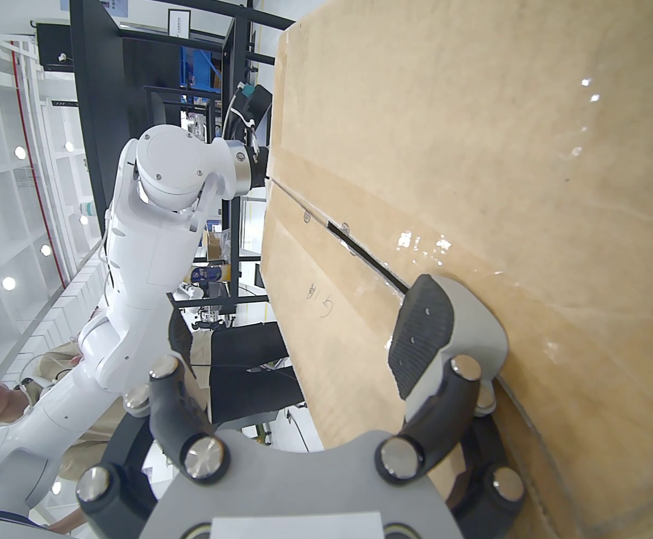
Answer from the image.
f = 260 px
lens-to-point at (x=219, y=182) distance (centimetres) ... 33.3
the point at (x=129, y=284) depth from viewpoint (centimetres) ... 31.6
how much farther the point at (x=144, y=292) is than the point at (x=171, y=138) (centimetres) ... 4.8
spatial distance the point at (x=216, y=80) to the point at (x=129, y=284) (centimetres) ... 342.1
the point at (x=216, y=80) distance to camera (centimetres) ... 278.9
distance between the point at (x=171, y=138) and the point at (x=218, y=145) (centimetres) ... 5.6
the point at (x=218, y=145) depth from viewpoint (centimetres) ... 32.0
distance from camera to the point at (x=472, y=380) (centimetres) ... 7.0
